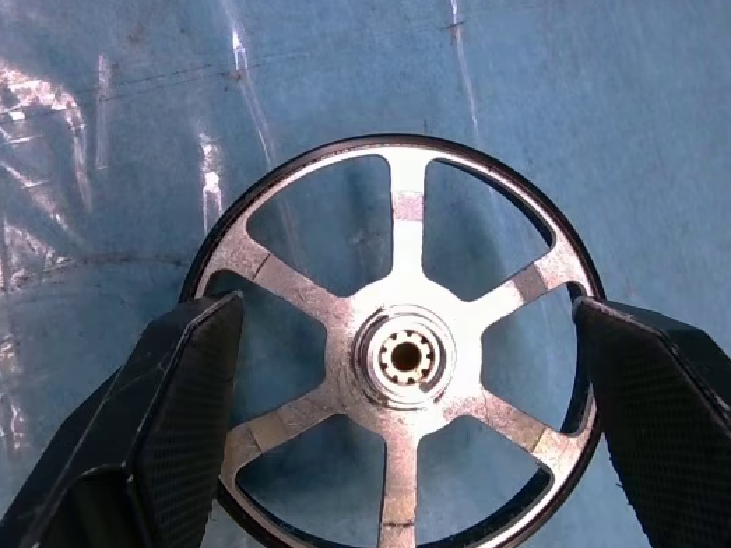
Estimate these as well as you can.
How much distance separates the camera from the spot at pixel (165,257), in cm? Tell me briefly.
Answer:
Roughly 11.1 cm.
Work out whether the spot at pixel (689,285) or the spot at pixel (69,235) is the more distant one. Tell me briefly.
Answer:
The spot at pixel (689,285) is more distant.
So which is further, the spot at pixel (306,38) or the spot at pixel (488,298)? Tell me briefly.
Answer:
The spot at pixel (306,38) is more distant.
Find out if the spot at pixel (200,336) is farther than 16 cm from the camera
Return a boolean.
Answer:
false
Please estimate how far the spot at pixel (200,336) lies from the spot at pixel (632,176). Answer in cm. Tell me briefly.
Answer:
Around 14.5 cm, point to point.
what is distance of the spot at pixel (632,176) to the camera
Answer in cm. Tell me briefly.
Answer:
The camera is 17.1 cm from the spot at pixel (632,176).
